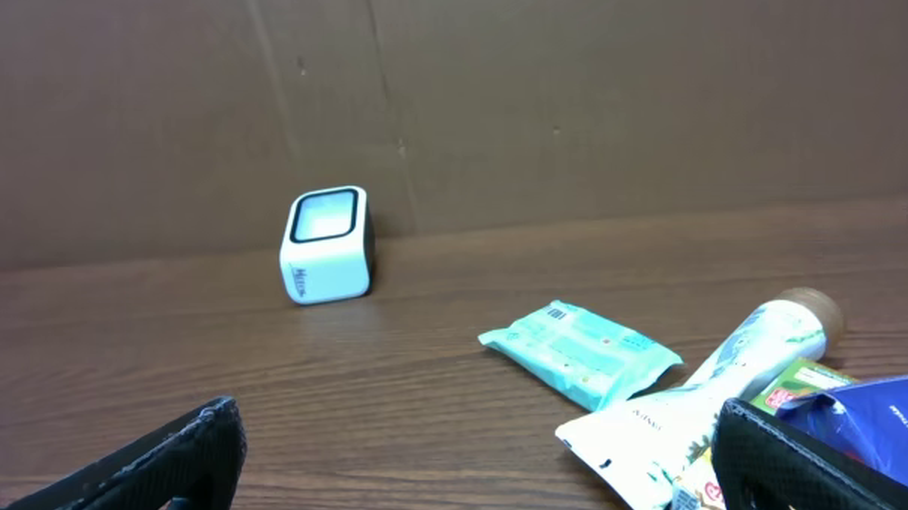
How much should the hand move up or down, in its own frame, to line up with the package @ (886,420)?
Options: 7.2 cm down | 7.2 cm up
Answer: 7.2 cm down
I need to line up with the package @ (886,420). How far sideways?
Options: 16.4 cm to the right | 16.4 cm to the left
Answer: 16.4 cm to the right
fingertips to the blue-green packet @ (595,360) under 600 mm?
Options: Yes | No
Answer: Yes
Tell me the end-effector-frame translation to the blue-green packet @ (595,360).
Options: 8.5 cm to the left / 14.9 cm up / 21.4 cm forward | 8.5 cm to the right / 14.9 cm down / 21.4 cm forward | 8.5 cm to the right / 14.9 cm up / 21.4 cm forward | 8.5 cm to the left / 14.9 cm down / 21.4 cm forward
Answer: 8.5 cm to the right / 14.9 cm down / 21.4 cm forward
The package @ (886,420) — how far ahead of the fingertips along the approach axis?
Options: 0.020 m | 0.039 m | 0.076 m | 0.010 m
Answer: 0.076 m
